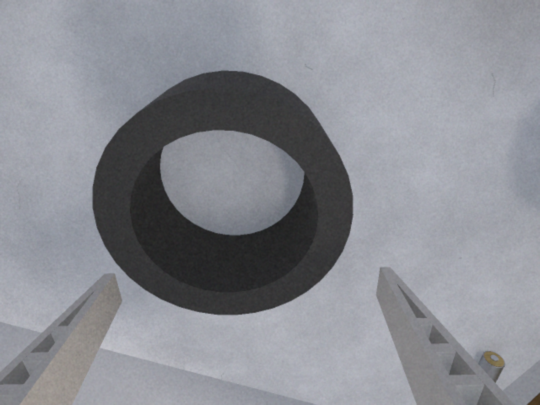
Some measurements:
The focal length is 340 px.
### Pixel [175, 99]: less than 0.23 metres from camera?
Yes

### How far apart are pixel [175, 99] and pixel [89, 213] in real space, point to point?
0.11 metres

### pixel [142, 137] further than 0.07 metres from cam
Yes

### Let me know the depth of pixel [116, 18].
0.15 metres

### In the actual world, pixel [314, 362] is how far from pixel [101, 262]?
0.16 metres

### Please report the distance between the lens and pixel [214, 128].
0.12 metres

